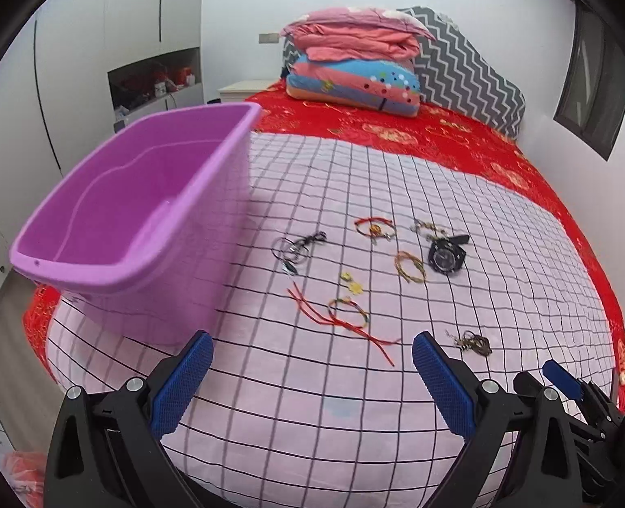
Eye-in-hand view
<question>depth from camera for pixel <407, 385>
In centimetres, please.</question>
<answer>25.5</answer>
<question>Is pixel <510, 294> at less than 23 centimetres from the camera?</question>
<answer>No</answer>
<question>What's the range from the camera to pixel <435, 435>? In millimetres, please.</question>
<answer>209</answer>
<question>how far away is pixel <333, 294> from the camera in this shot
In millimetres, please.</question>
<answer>336</answer>
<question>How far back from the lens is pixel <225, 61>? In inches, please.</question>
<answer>62.4</answer>
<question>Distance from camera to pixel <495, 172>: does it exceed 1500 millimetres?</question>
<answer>No</answer>
